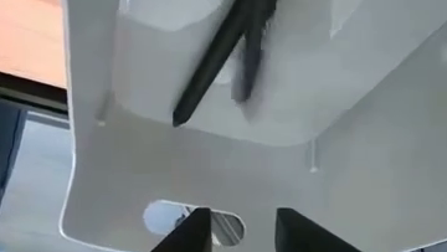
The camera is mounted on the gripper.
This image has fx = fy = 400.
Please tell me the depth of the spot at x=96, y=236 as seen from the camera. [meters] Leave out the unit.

0.202

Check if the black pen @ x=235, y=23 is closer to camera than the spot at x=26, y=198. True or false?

True

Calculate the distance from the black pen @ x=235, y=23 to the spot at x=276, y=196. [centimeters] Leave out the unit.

11.4

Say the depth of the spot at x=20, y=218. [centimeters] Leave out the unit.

293.5

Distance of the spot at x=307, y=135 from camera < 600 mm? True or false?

True

